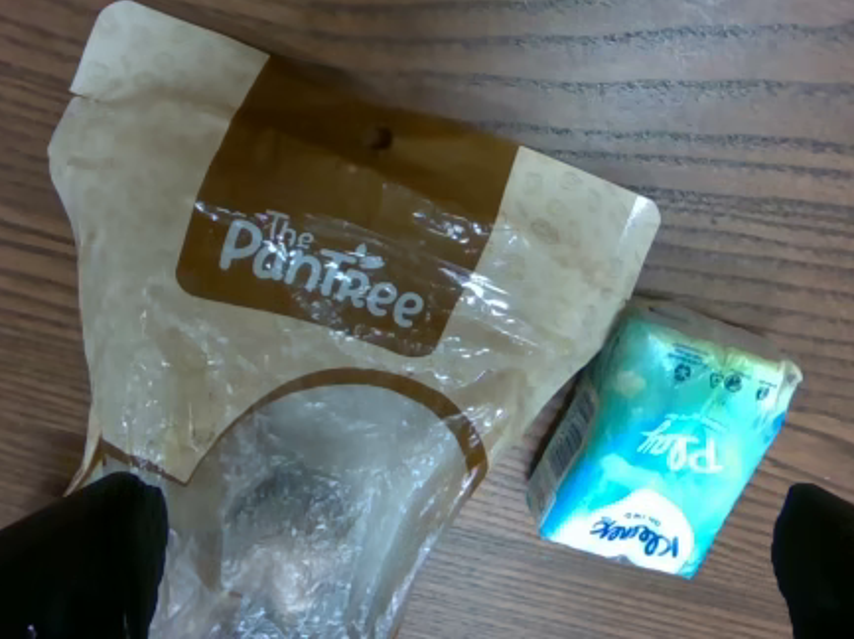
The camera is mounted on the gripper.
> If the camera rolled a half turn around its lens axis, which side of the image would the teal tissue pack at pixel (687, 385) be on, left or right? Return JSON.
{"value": "left"}
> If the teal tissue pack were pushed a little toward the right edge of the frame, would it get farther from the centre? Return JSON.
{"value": "yes"}
